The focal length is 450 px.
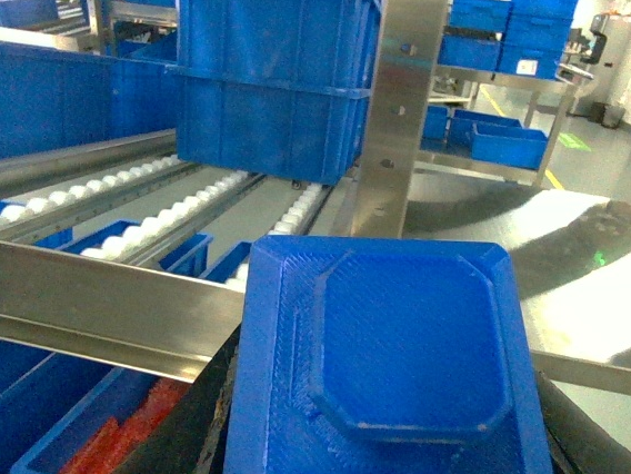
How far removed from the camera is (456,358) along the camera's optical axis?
0.204ft

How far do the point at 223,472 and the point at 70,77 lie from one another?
834mm

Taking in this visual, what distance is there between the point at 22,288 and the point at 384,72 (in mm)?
363

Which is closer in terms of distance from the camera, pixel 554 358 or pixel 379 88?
pixel 379 88

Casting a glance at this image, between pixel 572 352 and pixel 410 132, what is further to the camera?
pixel 572 352

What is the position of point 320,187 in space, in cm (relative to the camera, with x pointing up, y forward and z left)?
(8.8, 80.0, -0.9)

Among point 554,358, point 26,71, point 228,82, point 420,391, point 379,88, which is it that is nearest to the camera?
point 420,391

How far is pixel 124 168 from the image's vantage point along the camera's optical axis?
825mm

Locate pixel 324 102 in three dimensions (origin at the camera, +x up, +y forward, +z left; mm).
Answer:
(225, 754, -16)

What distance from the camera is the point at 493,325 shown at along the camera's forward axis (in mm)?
65

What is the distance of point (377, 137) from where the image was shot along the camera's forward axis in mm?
405

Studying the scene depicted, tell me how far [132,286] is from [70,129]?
0.53 metres

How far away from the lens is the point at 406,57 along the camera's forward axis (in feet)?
1.22

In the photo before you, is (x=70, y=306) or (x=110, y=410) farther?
(x=110, y=410)

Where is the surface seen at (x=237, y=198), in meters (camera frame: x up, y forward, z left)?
(0.066, 0.778, 0.134)

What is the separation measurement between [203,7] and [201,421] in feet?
2.68

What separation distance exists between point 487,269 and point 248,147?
0.78 metres

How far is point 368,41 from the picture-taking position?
809mm

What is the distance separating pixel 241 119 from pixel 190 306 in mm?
509

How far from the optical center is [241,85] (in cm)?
77.8

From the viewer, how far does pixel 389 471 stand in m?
0.06

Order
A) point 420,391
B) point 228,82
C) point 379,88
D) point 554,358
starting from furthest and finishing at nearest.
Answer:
point 228,82 → point 554,358 → point 379,88 → point 420,391

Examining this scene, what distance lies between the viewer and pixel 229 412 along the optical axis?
6.6 cm
